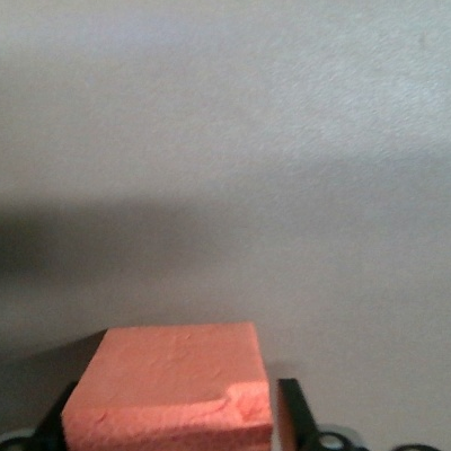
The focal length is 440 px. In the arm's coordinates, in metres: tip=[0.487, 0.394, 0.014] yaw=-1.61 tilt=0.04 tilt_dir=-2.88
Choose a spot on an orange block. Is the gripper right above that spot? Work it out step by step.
Orange block: pixel (171, 414)
Where the gripper would land: (184, 393)
Offset right in the picture ≈ -0.001 m
Offset up in the picture ≈ 0.018 m (as if seen from straight overhead; perspective puts the point's pixel below the landing spot)
Picture right, in the arm's axes = (cos(yaw), sin(yaw)) = (cos(-1.61), sin(-1.61)) = (-0.039, -0.999)
Picture up, in the arm's axes = (-sin(yaw), cos(yaw)) = (0.999, -0.039)
Move = offset right × picture right + offset up × picture up = -0.001 × (-0.039, -0.999) + 0.018 × (0.999, -0.039) = (0.018, 0.000) m
Goal = tip + move = (0.487, 0.394) + (0.018, 0.000) = (0.505, 0.394) m
Length of the move = √(0.018² + 0.000²) = 0.018 m
Lined up (within 0.02 m)? 0.018 < 0.02, so yes
